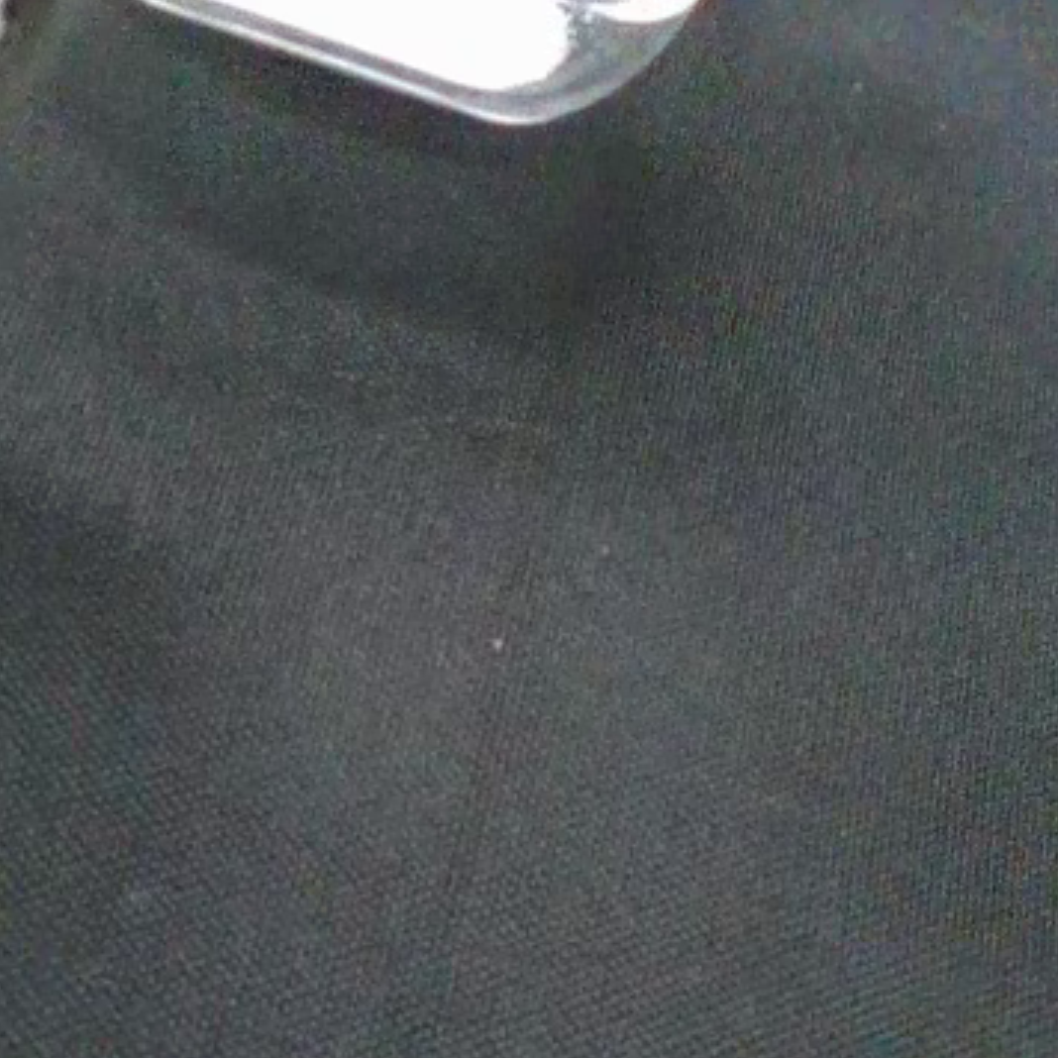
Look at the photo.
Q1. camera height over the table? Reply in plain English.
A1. It's 12.4 centimetres up.

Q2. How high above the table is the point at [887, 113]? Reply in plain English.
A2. Its height is 0.0 centimetres.

